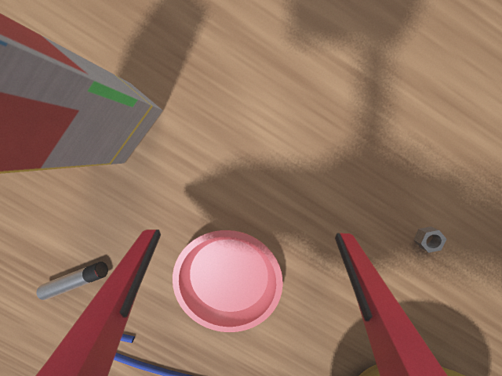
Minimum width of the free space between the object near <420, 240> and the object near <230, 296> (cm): 8.4 centimetres
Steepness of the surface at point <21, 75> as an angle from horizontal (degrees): 90°
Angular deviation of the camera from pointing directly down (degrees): 9°
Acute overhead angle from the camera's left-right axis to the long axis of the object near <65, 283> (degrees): 22°
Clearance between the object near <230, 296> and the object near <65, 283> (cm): 4.6 centimetres
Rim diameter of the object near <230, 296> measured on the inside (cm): 6.0 centimetres
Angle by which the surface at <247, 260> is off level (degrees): 0°
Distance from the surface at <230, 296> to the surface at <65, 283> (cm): 10.4 centimetres
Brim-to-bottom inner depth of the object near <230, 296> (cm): 0.8 centimetres
